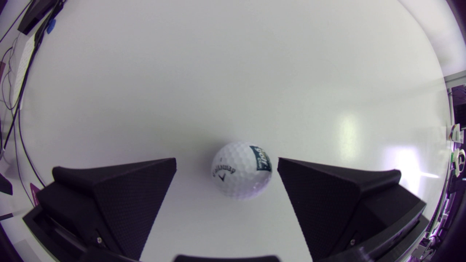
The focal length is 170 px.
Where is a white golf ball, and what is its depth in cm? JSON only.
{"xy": [241, 166], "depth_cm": 9.6}
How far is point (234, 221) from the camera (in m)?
0.134
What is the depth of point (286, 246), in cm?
13.2
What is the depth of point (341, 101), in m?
0.146
